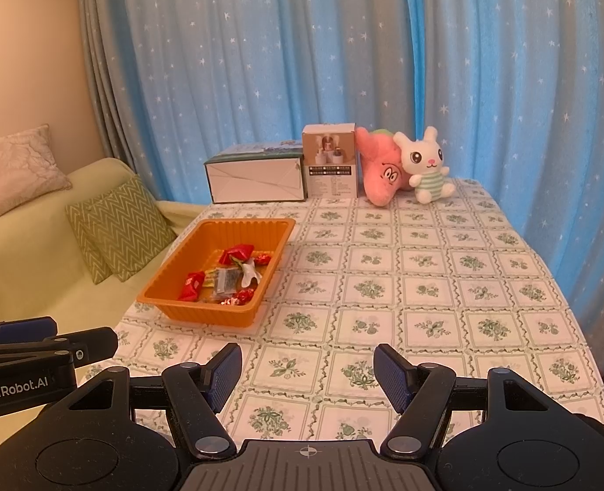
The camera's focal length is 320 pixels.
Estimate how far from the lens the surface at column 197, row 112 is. 1297 millimetres
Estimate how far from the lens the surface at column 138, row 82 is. 1344 millimetres
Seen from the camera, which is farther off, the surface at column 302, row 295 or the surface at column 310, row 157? the surface at column 310, row 157
